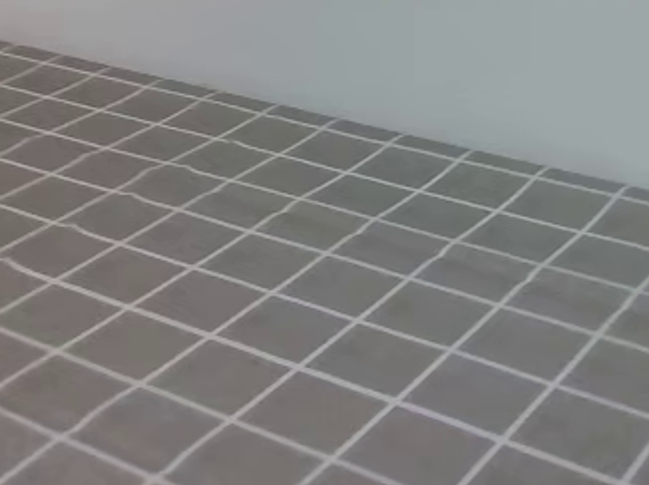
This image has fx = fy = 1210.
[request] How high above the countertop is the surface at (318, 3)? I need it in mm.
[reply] 68
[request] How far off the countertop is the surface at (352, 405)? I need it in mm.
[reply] 0
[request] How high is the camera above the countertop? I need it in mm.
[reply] 273
